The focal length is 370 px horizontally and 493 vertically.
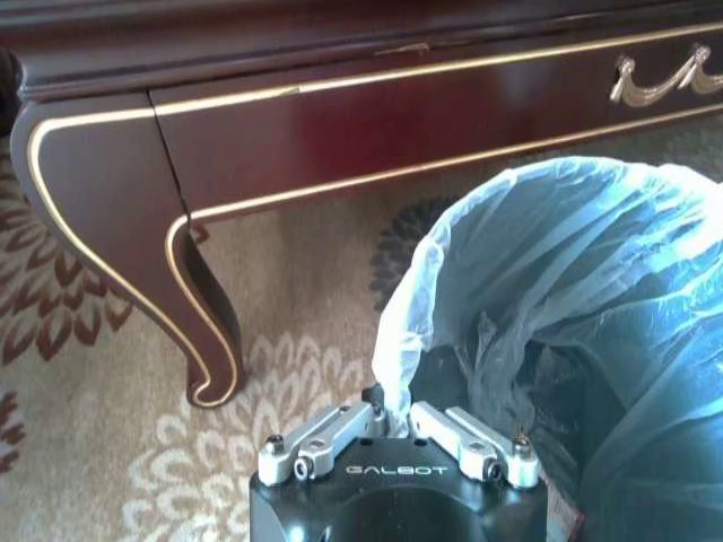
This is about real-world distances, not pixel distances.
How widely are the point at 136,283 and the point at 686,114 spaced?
2.359 ft

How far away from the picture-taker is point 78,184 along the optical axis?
32.0cm

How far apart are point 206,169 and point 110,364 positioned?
45.5 centimetres

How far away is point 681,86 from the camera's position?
45.9 centimetres

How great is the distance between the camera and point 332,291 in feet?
2.379

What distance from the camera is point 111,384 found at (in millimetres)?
617

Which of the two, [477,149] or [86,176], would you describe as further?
[477,149]

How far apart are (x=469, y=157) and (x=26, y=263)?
867mm

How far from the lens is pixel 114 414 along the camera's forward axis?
59.1 centimetres

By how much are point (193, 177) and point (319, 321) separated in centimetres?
37.7

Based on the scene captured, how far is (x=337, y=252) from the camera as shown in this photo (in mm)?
772

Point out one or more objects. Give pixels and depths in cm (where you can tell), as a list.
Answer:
- black trash bin (565,294)
- curved table leg (192,315): 46.0 cm

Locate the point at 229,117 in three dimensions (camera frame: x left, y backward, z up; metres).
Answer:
(0.123, -0.325, 0.105)

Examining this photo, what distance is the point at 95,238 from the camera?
0.357 m

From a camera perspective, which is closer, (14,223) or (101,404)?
(101,404)

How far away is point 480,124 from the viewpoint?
1.344 feet

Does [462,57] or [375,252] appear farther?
[375,252]

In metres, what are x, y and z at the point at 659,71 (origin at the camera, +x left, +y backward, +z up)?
(-0.350, -0.437, 0.182)
